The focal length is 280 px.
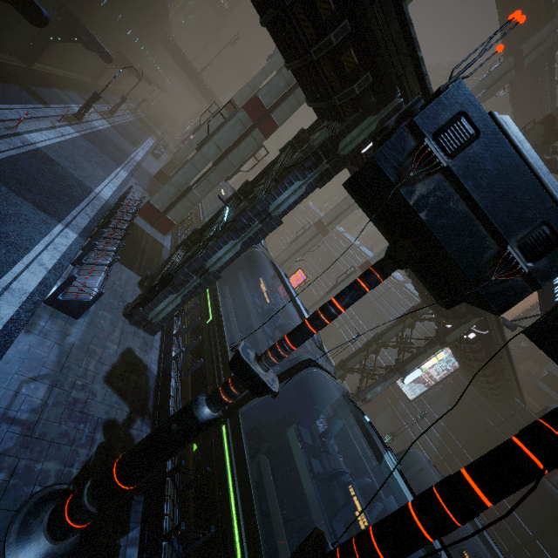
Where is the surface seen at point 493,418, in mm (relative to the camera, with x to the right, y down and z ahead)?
(17934, 11677, 23281)

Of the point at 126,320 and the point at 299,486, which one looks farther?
the point at 126,320

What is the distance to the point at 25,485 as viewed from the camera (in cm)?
519

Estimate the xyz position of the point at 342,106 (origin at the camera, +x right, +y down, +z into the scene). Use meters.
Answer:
(1.95, -5.32, 8.62)

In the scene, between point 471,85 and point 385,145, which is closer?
point 385,145

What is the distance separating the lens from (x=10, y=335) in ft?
22.1

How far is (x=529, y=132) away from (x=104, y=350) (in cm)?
3233

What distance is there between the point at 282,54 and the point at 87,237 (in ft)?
33.9

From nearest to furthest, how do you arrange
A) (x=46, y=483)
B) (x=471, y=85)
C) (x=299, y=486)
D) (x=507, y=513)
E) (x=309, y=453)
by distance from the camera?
(x=507, y=513)
(x=46, y=483)
(x=309, y=453)
(x=299, y=486)
(x=471, y=85)

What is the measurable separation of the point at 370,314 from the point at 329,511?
32.1 metres

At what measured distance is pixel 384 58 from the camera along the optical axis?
7.58m

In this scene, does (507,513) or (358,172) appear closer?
(507,513)

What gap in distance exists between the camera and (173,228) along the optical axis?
20.7m

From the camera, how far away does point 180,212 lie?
18.2 m

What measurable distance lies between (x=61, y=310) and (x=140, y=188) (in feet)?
52.2

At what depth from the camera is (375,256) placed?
973 inches

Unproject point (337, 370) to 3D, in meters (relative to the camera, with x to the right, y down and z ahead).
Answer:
(4.15, 6.42, 19.66)

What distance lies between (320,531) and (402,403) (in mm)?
29876

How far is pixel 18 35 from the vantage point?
709 inches

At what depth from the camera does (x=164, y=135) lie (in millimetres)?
52125

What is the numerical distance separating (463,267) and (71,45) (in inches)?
1379

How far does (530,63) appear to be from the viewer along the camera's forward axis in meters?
33.5

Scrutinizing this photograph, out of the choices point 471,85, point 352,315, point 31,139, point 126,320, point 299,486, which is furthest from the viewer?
point 471,85
